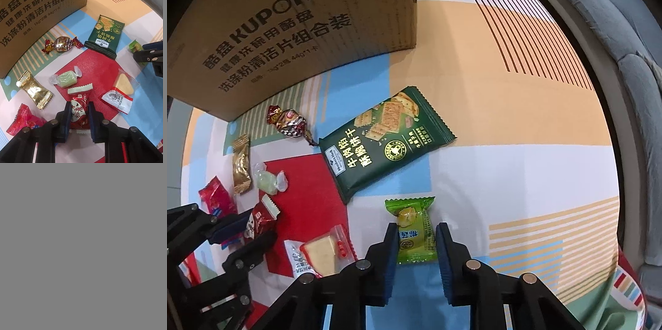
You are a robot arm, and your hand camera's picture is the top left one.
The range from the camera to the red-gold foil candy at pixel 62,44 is 12.6 cm.
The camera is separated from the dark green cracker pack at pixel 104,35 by 13.5 cm.
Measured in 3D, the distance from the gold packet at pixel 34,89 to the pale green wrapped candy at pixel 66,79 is 5.0 cm.
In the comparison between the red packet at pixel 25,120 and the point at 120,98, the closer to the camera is the red packet at pixel 25,120.
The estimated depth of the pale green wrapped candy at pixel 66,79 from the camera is 12.4 cm.
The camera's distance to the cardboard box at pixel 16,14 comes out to 6.9 cm.
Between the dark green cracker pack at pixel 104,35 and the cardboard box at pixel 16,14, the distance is 13.1 cm.
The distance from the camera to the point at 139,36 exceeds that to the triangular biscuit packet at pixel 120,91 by 3.0 cm.
